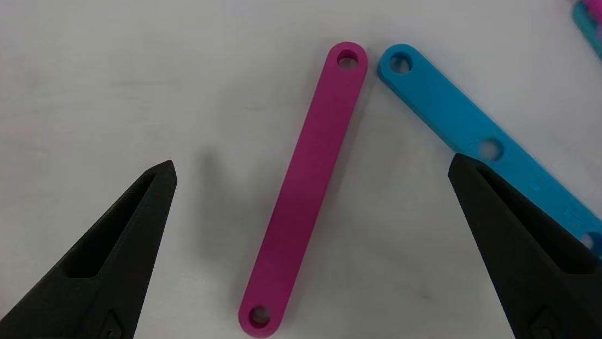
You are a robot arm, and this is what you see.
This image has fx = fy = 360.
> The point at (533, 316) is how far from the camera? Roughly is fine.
84 mm
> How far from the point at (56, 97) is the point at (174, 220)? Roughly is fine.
86 mm
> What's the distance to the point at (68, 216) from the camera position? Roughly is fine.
157 mm
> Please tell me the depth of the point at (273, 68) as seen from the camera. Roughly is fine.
163 mm
